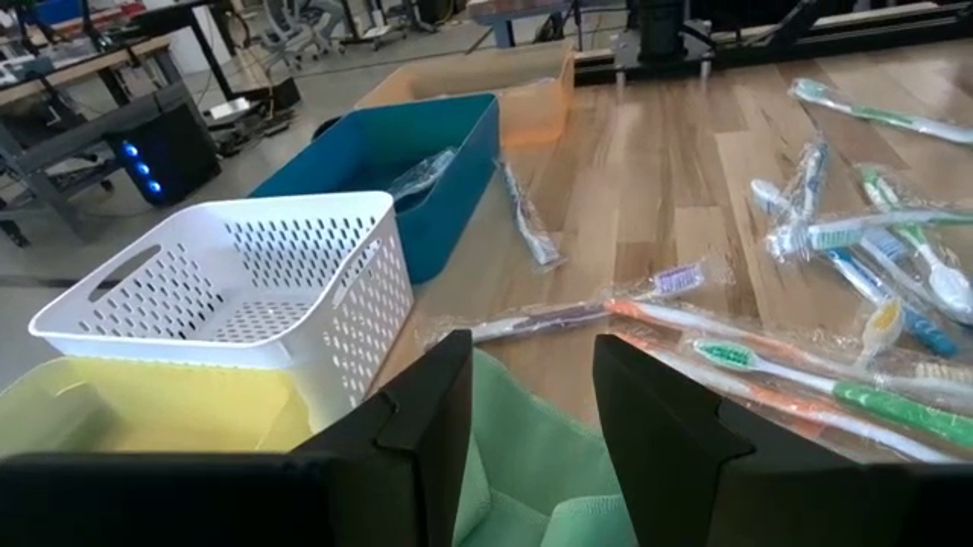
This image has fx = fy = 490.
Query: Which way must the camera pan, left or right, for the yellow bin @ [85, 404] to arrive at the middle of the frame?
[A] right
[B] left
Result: B
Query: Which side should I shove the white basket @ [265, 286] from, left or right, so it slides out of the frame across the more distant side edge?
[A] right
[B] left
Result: B
